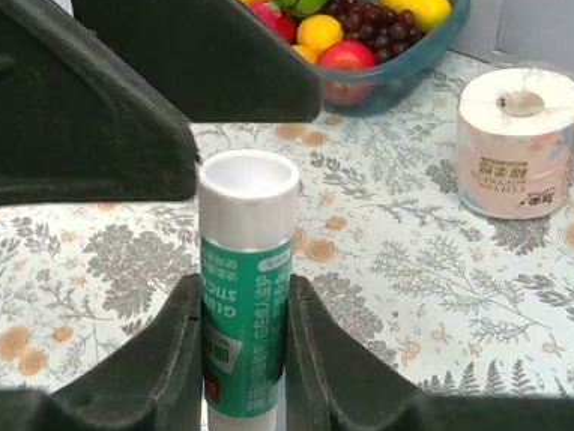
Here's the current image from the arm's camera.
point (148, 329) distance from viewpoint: 10.6 cm
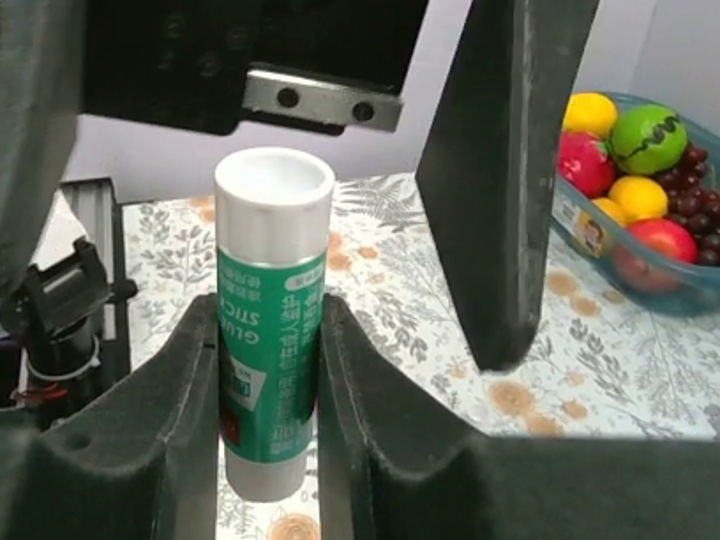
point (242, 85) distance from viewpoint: 16.1 cm
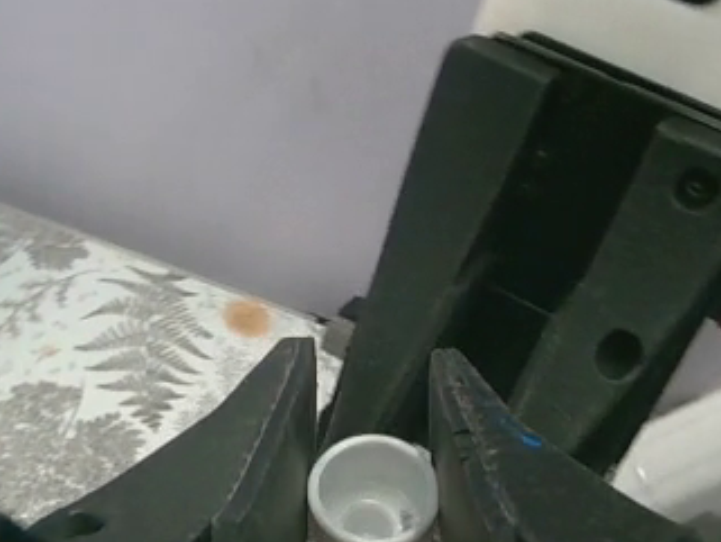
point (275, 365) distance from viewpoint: 12.8 cm
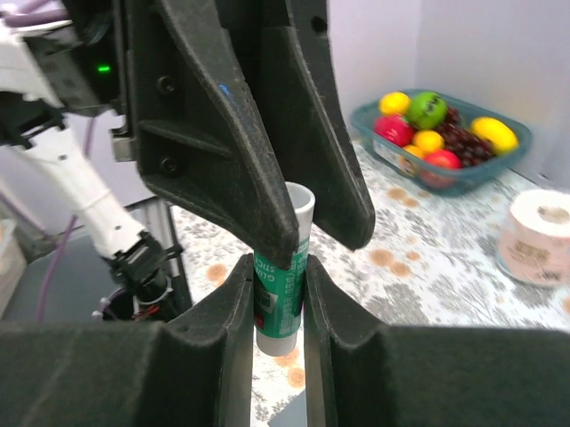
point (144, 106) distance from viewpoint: 12.6 cm
